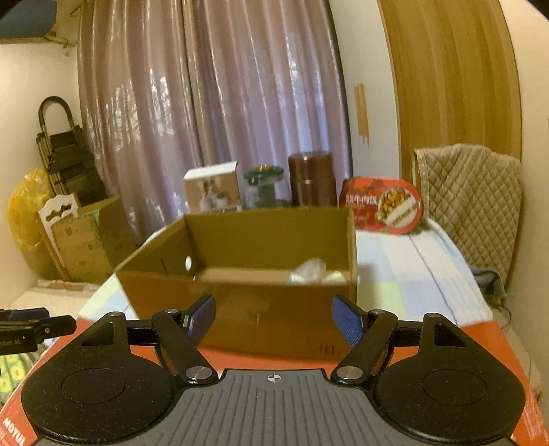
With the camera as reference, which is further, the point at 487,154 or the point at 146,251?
the point at 487,154

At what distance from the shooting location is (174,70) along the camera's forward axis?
1.271 meters

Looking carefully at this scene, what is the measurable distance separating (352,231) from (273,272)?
0.210m

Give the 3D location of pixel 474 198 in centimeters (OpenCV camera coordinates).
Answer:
(56.5, -11.0, 55.7)

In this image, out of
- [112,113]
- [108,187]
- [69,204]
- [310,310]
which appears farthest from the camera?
[108,187]

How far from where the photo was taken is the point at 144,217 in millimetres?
1748

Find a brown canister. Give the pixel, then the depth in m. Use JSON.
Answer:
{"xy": [312, 180], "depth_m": 0.576}

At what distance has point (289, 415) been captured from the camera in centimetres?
4.4

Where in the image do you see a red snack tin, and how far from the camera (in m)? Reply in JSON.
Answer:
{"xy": [383, 204], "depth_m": 0.558}

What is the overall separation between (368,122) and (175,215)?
1.383 metres

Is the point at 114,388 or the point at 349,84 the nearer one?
the point at 114,388

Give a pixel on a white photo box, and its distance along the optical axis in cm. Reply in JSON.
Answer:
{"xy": [213, 189], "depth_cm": 59.2}

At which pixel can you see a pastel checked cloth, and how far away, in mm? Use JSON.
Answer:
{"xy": [412, 285], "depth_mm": 396}

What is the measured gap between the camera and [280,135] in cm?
138.5

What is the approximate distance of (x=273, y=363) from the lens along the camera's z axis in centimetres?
31.1

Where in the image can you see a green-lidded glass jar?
(264, 189)

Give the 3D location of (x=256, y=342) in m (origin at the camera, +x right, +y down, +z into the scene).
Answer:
(-0.022, 0.132, 0.307)

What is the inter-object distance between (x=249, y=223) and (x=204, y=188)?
0.193m

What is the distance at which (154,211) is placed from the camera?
171.3cm

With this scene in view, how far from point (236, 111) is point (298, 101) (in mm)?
366

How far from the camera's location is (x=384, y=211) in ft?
1.831

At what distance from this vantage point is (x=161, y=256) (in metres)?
0.429
